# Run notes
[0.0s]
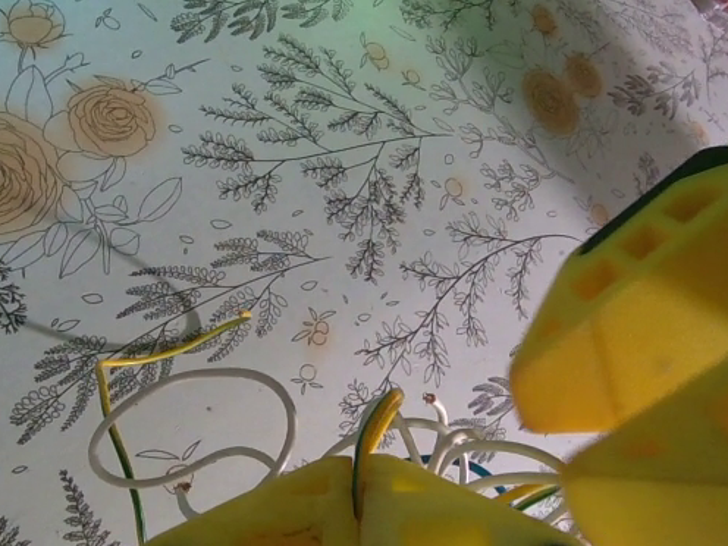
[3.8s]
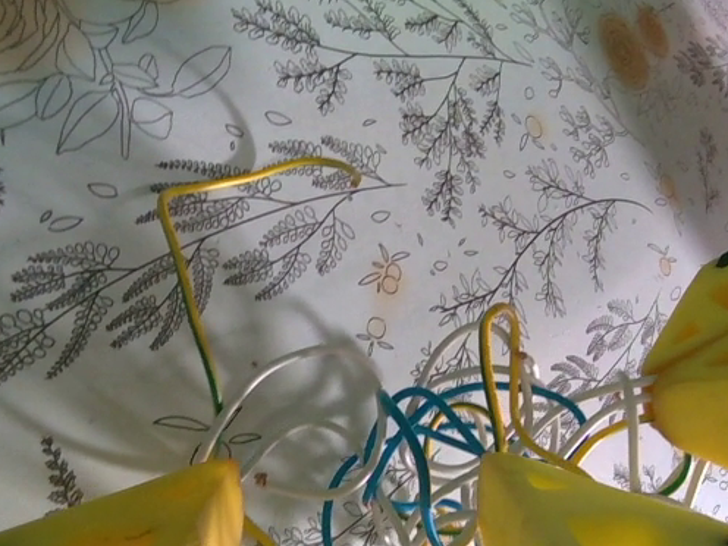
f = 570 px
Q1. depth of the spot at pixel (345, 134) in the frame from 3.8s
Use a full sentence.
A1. Along the camera's viewing axis, the spot at pixel (345, 134) in the frame from 3.8s is 15.4 cm out.

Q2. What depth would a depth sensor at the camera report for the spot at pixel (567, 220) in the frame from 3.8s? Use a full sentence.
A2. From the look of it, the spot at pixel (567, 220) in the frame from 3.8s is 20.8 cm from the camera.

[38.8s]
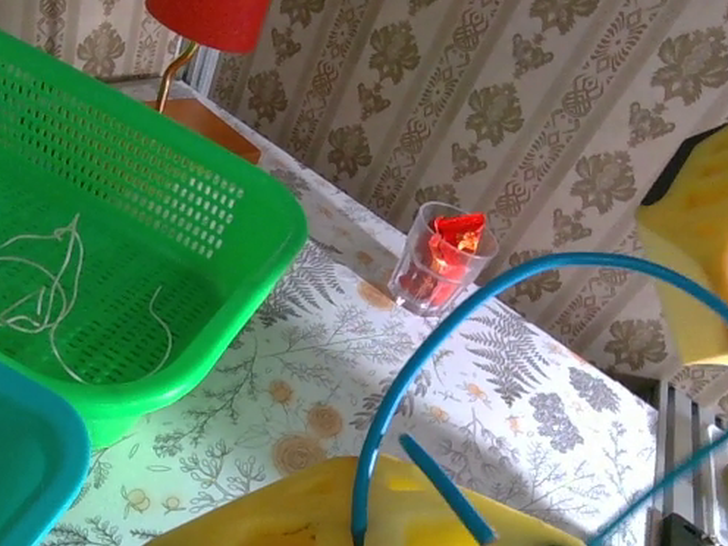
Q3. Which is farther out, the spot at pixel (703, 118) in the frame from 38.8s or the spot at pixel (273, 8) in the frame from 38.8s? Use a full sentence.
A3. Out of the spot at pixel (703, 118) in the frame from 38.8s and the spot at pixel (273, 8) in the frame from 38.8s, the one further from the camera is the spot at pixel (273, 8) in the frame from 38.8s.

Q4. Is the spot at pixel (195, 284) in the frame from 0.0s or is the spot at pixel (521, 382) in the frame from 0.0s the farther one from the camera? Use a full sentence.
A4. From the camera's viewpoint, the farther of the spot at pixel (195, 284) in the frame from 0.0s and the spot at pixel (521, 382) in the frame from 0.0s is the spot at pixel (195, 284) in the frame from 0.0s.

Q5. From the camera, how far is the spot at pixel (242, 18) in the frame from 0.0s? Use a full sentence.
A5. The spot at pixel (242, 18) in the frame from 0.0s appears at a camera distance of 22.3 cm.

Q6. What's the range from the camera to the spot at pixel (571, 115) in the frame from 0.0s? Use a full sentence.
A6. The photo places the spot at pixel (571, 115) in the frame from 0.0s at a depth of 31.1 cm.

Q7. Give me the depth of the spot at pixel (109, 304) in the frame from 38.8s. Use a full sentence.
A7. The spot at pixel (109, 304) in the frame from 38.8s has a depth from the camera of 40.5 cm.

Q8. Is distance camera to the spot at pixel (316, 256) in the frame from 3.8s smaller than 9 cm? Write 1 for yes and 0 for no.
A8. 0

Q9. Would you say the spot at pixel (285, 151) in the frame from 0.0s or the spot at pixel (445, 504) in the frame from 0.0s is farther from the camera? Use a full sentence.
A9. Between the spot at pixel (285, 151) in the frame from 0.0s and the spot at pixel (445, 504) in the frame from 0.0s, the one lying at greater depth is the spot at pixel (285, 151) in the frame from 0.0s.

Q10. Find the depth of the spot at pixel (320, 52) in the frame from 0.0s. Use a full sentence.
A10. From the look of it, the spot at pixel (320, 52) in the frame from 0.0s is 23.7 cm from the camera.

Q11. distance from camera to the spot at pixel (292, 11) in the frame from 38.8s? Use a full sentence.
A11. The camera is separated from the spot at pixel (292, 11) in the frame from 38.8s by 71.6 cm.

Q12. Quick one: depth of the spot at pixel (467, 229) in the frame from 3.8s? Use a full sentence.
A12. The photo places the spot at pixel (467, 229) in the frame from 3.8s at a depth of 17.5 cm.

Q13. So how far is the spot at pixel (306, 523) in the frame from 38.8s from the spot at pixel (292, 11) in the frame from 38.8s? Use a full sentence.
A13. The distance separating the spot at pixel (306, 523) in the frame from 38.8s and the spot at pixel (292, 11) in the frame from 38.8s is roughly 74.4 cm.

